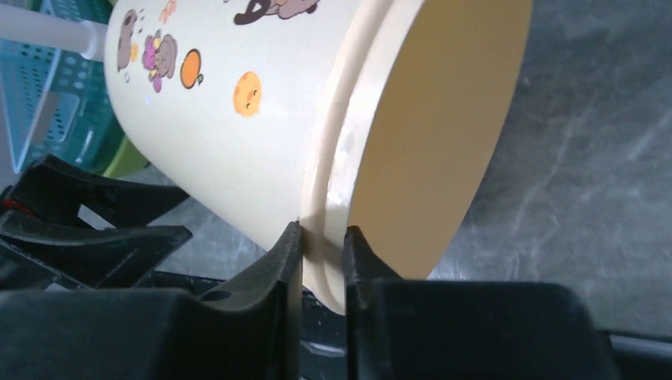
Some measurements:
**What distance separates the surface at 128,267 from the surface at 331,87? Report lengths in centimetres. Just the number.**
26.4

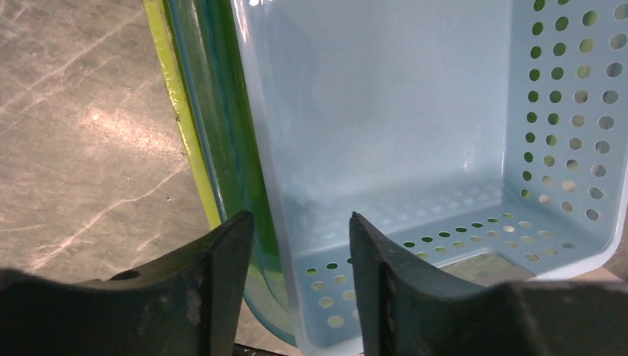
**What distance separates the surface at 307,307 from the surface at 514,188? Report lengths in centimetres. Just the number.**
19.3

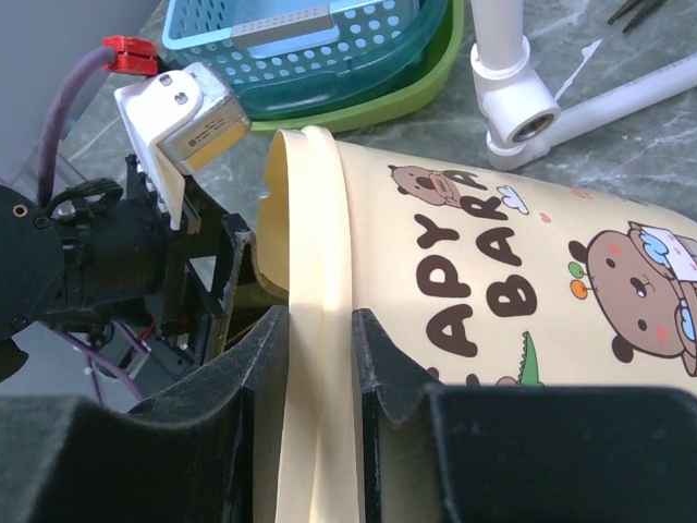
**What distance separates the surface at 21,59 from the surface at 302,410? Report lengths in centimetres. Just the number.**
62.0

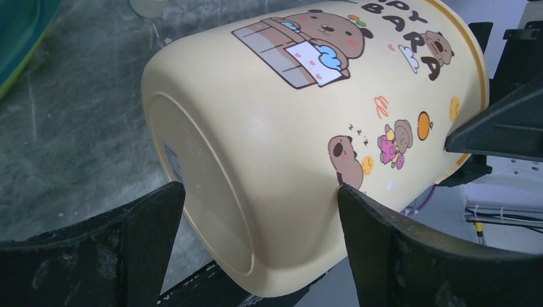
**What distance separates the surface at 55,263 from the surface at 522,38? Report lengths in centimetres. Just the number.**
35.3

